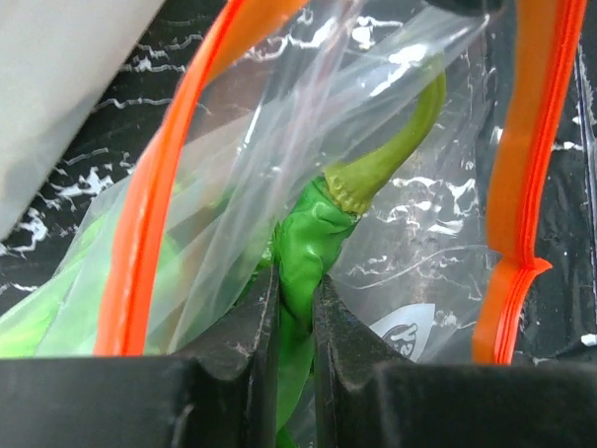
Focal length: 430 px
How far is the spot at (547, 320) from me, looking through this camera? Use centimetres. Leave out the unit.
28.3
How far is the spot at (434, 131) from me, looking through this camera? Use centimetres. Leave out the unit.
30.5
What's the camera's distance to the spot at (348, 255)? Use centimetres. Leave out the unit.
29.4
Estimate the camera's range to the spot at (460, 54). Use centimetres. Leave out the unit.
31.0
Roughly how far is the spot at (6, 300) from the spot at (384, 239) in the actual scene? Use centimetres. Leave out the unit.
26.9
Given the spot at (349, 345) and the spot at (6, 300), return the one closer to the camera.
spot at (349, 345)
From the camera, how far is the spot at (384, 239)? Use centimetres. Leave out the unit.
29.4
